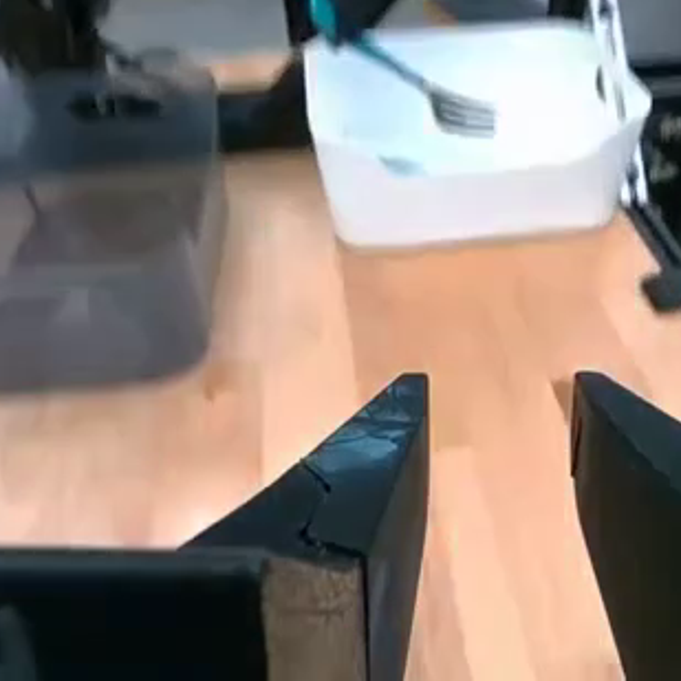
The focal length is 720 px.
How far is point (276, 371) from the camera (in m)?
0.36
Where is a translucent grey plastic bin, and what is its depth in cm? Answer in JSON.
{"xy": [34, 292], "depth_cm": 30.5}
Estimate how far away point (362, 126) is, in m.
0.50
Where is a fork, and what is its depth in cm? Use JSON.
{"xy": [463, 115], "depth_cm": 50.5}
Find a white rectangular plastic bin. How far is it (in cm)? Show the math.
Pixel: (426, 186)
Endpoints: (315, 144), (645, 119)
Apparent size = sqrt((645 - 315)^2 + (144 - 119)^2) = 331 px
Real size ≈ 18.6 cm
Distance = focal length * real size / apparent size = 720 * 18.6 / 331 = 40.5 cm
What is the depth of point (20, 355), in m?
0.33
